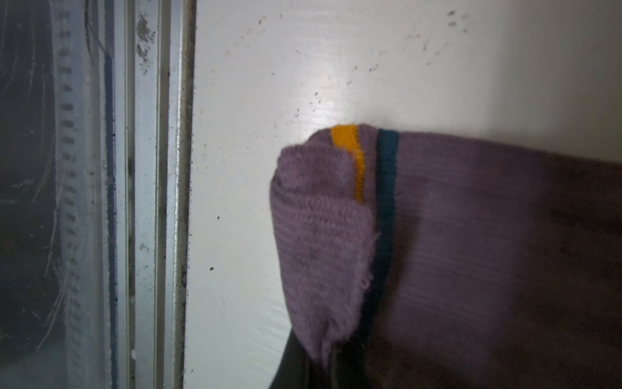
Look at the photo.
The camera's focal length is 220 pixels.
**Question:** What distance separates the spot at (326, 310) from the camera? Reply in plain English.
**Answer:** From where the picture was taken, the spot at (326, 310) is about 6.9 centimeters away.

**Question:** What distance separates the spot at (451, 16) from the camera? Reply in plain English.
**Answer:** From where the picture was taken, the spot at (451, 16) is about 7.5 centimeters away.

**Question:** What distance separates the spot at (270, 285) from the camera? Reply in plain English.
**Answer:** From where the picture was taken, the spot at (270, 285) is about 11.1 centimeters away.

